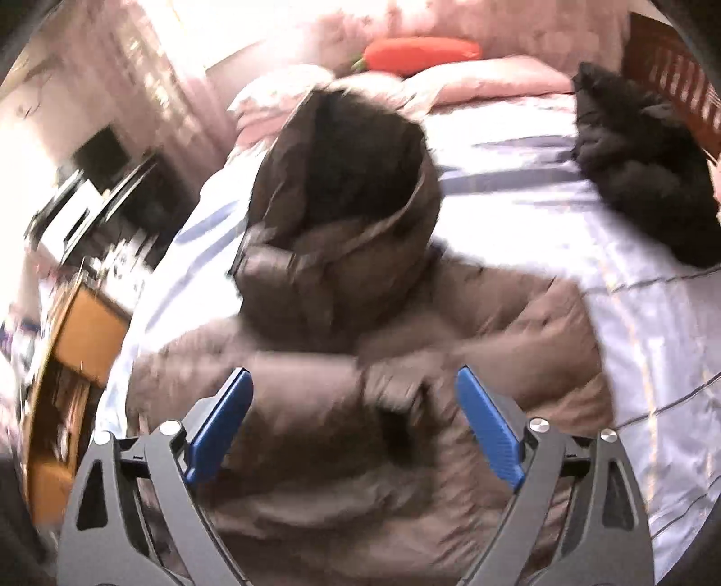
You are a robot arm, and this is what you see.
(1) From where this photo was taken, how far away is the spot at (180, 96)? Report lengths in mm.
Solution: Along the camera's viewing axis, the spot at (180, 96) is 899 mm out.
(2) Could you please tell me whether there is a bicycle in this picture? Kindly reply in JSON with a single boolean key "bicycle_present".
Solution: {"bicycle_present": false}
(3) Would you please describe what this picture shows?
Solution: A brown hooded puffer jacket lies on a bed with pillows at the far end, while the two blue-padded fingers of a gripper reach in from the bottom of the view.
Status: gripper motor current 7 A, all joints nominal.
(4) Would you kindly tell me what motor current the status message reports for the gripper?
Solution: The reported gripper motor current is 7 A.
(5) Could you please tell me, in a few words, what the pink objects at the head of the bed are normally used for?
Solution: Resting one's head while sleeping.
(6) For the spot at (510, 453) and the hood near (343, 180), which is farther from the camera?
Solution: Comparing how far the spot at (510, 453) and the hood near (343, 180) are from the camera, the farther is the hood near (343, 180).
(7) From where this photo was taken, how far away is the spot at (398, 210)? Report lengths in mm.
Solution: From the viewpoint of this photo, the spot at (398, 210) is 318 mm away.
